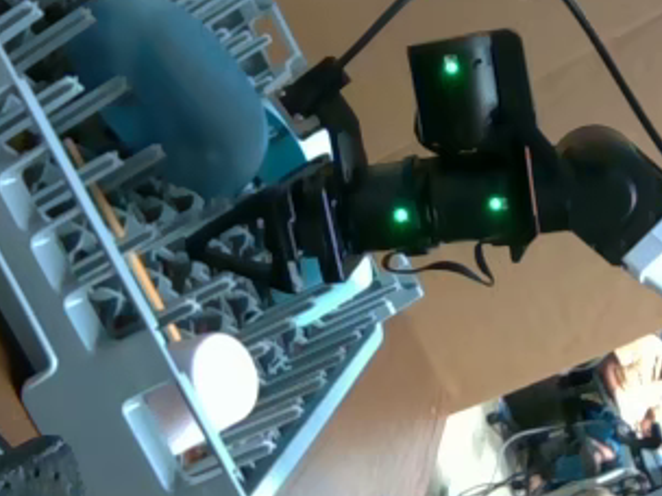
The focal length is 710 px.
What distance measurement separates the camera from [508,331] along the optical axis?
1.045 metres

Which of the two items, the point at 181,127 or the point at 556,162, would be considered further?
the point at 181,127

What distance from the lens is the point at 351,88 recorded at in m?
1.013

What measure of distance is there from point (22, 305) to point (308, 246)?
0.166 m

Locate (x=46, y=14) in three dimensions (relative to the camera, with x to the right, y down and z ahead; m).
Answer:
(-0.221, -0.184, 0.576)

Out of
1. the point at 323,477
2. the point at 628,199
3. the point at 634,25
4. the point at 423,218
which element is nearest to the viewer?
the point at 628,199

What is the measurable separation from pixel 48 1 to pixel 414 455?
0.649 metres

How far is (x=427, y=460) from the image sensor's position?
0.929m

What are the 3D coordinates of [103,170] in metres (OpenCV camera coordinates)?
(-0.156, -0.054, 0.512)

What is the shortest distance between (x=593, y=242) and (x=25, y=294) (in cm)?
32.9

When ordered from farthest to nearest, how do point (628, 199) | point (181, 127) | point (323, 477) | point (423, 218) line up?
point (323, 477) > point (181, 127) > point (423, 218) > point (628, 199)

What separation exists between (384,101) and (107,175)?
559mm

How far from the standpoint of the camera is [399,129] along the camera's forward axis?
101.0 centimetres

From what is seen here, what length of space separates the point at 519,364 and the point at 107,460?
74.3 centimetres

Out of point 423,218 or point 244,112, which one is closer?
point 423,218

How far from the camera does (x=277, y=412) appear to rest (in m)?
0.618

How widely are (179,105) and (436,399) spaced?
0.657m

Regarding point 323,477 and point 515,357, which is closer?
point 323,477

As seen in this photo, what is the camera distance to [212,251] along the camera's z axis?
0.458 m

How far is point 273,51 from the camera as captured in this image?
1.010 meters

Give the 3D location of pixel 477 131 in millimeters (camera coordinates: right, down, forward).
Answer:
(85, -67, 400)

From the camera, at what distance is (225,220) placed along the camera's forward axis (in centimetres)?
44.5

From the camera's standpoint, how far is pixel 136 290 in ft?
1.361
